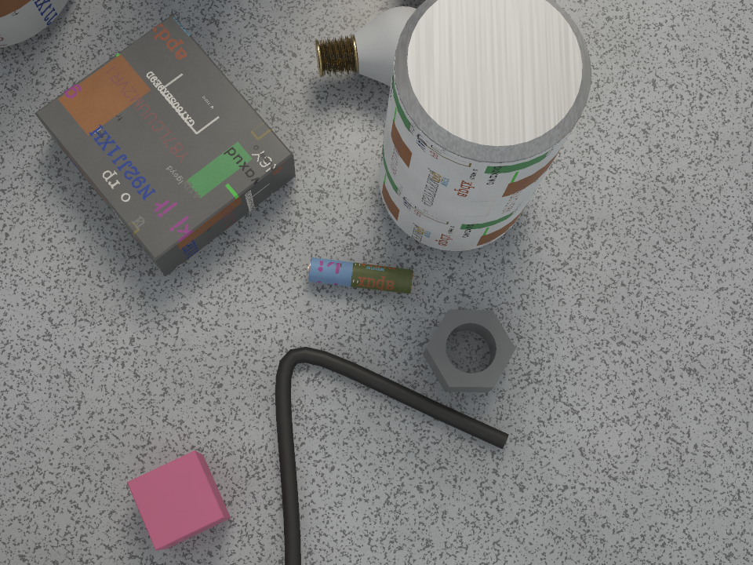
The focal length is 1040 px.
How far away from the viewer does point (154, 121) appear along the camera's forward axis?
16.98 inches

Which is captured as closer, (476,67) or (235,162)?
(476,67)

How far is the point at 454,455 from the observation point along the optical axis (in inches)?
17.08

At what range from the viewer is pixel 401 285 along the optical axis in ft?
1.442

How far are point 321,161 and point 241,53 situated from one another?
2.47 inches

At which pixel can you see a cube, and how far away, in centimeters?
(178, 500), 39.8 centimeters

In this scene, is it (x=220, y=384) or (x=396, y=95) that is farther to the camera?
(x=220, y=384)

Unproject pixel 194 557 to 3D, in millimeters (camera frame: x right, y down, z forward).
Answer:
(-74, 111, 420)

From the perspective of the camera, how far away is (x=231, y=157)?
429 millimetres

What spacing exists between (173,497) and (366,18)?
230 mm

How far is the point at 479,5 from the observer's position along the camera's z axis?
347 millimetres

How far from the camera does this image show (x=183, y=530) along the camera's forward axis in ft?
1.296

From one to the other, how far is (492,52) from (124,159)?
0.166 m

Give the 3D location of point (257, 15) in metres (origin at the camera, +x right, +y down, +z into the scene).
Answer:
(-0.054, -0.122, 0.475)

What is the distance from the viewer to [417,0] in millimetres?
480

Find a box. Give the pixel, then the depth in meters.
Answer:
[169, 143], 0.429 meters

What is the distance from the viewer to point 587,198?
0.462 m

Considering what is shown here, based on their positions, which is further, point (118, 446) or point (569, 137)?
point (569, 137)

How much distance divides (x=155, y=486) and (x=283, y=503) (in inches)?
2.11
